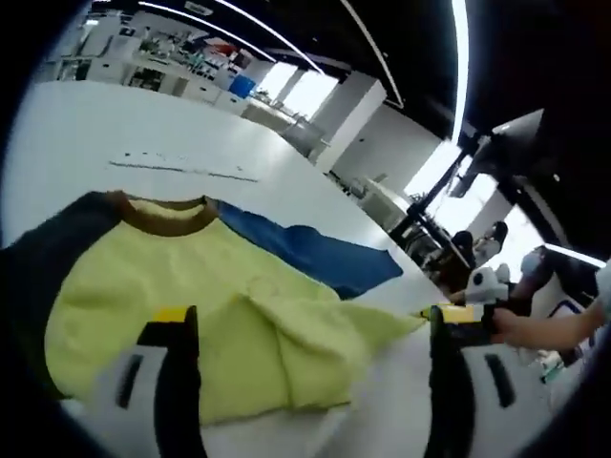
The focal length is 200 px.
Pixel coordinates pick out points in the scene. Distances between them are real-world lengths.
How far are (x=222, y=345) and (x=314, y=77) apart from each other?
21.150ft

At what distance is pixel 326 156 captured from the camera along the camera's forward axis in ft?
13.966

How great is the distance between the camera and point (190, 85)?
136.1cm

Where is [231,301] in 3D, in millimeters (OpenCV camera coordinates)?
(-71, 69, 157)

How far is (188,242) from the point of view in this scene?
0.175m

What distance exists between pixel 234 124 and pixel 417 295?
31.87 inches

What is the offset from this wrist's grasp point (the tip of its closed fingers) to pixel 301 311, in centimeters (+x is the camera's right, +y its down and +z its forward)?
(-0.8, 3.0, 4.7)

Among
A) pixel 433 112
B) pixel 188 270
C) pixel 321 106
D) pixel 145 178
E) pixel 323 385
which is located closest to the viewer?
pixel 323 385

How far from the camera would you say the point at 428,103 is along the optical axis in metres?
3.183

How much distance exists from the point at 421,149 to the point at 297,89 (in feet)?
12.930

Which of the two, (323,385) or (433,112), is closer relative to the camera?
(323,385)

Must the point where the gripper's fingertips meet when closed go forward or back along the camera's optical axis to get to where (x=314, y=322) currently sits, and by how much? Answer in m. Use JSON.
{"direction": "forward", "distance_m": 0.043}

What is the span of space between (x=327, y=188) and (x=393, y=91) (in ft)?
14.492

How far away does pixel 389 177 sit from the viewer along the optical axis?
449.3cm

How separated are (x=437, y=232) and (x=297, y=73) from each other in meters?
6.516

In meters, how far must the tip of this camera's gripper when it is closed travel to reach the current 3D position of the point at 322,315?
0.069

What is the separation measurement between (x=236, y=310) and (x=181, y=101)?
30.87 inches

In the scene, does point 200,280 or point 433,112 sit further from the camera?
point 433,112

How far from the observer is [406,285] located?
1.397 feet

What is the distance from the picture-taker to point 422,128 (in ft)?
13.072

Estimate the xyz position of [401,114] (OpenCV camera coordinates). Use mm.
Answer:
(2240, -2764, 4198)

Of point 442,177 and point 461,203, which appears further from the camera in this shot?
point 461,203

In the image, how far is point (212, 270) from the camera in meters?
0.171

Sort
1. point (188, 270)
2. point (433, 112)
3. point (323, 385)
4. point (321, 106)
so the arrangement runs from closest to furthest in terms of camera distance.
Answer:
1. point (323, 385)
2. point (188, 270)
3. point (433, 112)
4. point (321, 106)

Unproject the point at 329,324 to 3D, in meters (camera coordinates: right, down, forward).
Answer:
(0.016, 0.097, 0.175)

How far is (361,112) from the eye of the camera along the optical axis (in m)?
3.808

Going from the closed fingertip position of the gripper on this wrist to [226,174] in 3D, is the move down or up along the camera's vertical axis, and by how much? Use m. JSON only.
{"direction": "up", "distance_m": 0.140}
